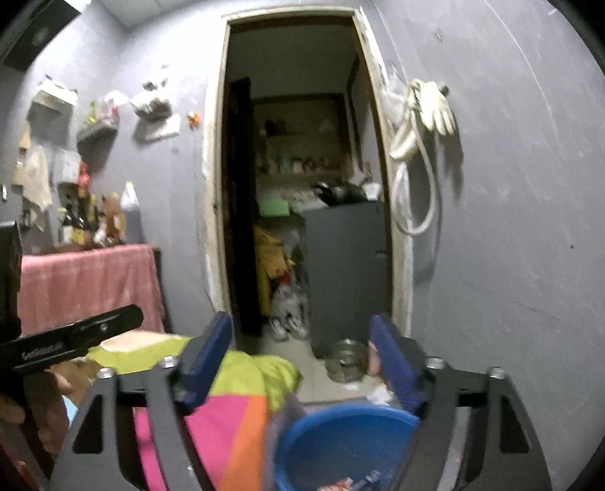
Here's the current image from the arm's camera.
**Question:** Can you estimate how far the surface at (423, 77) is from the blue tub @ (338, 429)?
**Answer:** Approximately 110.8 cm.

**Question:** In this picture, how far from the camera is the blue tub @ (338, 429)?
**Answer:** The depth is 35.7 cm.

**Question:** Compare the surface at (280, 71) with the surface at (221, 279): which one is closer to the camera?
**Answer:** The surface at (221, 279) is in front.

